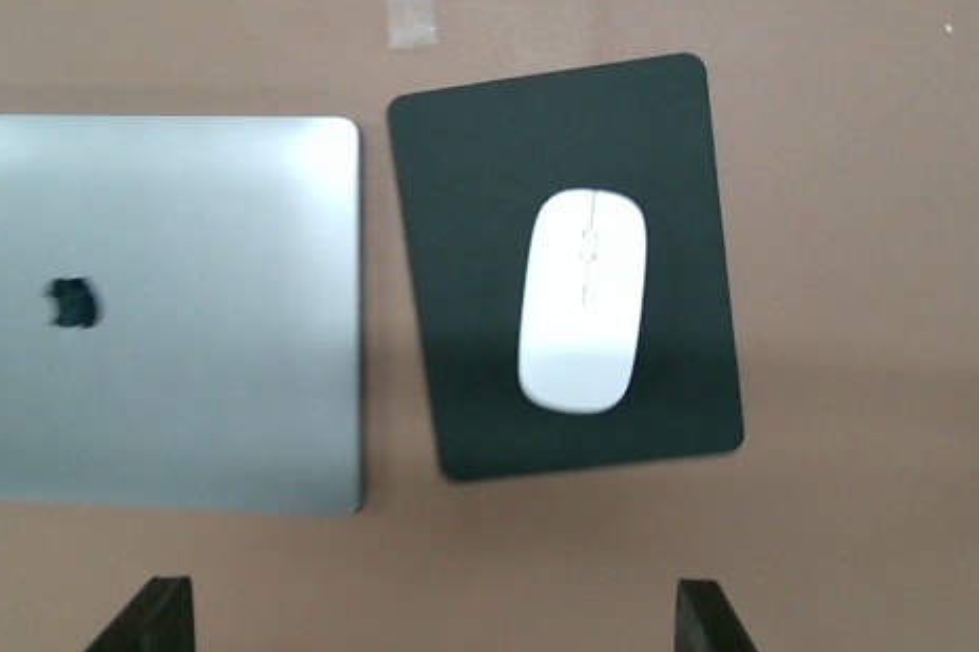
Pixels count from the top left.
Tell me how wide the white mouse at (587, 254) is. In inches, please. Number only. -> 2.4
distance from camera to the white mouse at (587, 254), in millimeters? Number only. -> 420
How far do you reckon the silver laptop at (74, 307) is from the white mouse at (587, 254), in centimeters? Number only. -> 27.4
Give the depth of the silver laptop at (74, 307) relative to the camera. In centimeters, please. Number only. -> 43.5
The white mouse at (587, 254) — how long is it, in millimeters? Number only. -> 116
